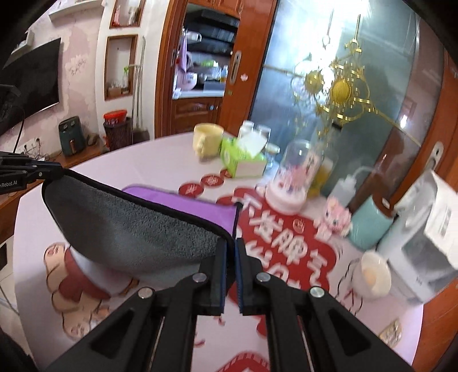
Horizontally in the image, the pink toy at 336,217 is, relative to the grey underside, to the right.
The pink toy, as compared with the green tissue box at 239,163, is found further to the right in the image.
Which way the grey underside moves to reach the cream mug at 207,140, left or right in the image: right.
